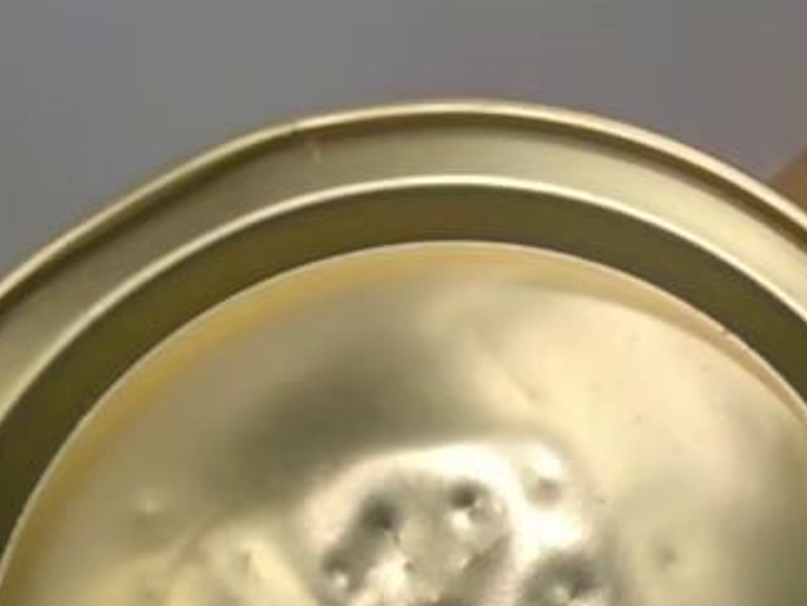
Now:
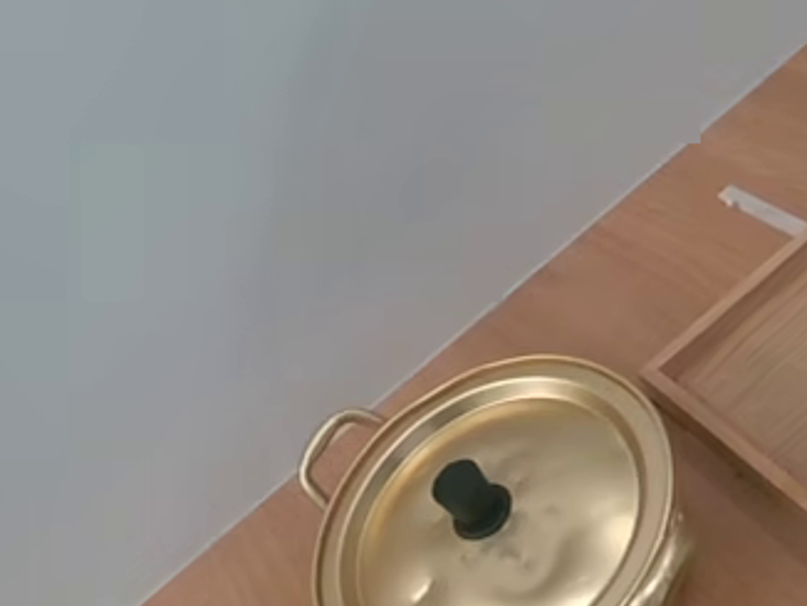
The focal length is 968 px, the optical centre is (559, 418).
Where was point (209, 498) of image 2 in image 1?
hidden
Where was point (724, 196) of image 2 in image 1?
hidden
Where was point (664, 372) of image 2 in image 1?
hidden
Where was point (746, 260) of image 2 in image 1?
hidden
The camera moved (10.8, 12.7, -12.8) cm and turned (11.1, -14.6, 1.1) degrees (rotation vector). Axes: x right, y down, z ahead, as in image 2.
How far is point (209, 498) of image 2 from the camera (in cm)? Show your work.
Same point in image 1: hidden, so can't triangulate
Estimated depth ≈ 65.9 cm
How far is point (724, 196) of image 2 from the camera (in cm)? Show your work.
Same point in image 1: hidden, so can't triangulate
Estimated depth ≈ 65.9 cm
